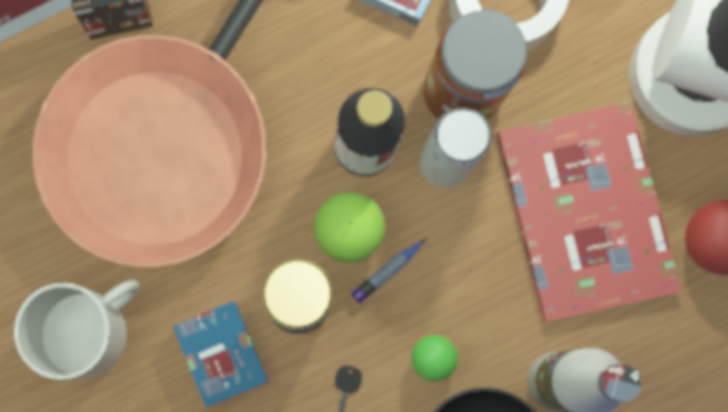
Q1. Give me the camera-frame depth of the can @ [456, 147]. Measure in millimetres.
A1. 1027

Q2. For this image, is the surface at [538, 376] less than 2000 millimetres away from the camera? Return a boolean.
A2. True

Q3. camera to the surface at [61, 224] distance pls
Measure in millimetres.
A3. 1086

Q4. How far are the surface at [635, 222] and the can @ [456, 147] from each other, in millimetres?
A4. 234

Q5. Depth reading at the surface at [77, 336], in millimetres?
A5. 1110

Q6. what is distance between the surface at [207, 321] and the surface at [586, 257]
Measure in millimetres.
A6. 388

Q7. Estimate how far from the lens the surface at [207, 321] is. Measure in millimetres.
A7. 1094

